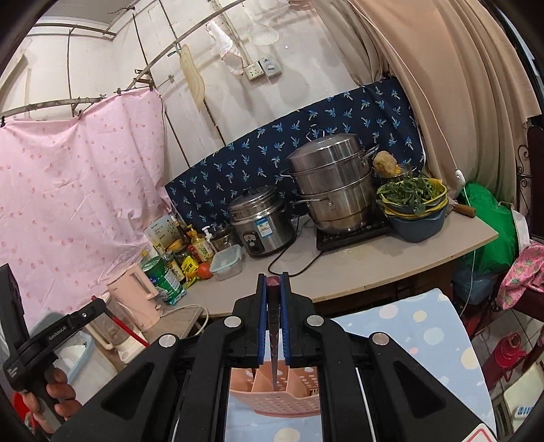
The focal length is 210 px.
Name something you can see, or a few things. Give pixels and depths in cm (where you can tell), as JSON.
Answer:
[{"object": "dark brown chopstick", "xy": [273, 360]}, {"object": "basket", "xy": [272, 404], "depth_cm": 27.3}, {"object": "blue spotted tablecloth", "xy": [424, 333], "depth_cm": 32.3}]

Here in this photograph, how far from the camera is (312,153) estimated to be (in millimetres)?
618

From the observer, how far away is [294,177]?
2.389ft

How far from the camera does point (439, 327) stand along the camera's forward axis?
1.021 feet

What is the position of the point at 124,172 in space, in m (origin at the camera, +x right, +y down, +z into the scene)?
(-0.797, -0.298, 0.895)

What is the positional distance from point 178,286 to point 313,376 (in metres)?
0.765

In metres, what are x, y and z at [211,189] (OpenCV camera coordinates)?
(-0.354, -0.224, 1.152)

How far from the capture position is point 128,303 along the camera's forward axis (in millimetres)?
626

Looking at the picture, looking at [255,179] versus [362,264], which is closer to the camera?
[362,264]

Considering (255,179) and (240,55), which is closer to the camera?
(240,55)

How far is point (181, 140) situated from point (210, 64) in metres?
0.517

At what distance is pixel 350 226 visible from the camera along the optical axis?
0.697 metres

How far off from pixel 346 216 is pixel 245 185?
609 millimetres

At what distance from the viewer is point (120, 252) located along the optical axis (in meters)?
0.808

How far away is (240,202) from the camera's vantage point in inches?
33.59

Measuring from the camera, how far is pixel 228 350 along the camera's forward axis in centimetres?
6.4

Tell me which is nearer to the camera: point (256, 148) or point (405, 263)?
point (405, 263)

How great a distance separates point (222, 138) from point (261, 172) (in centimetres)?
33.6
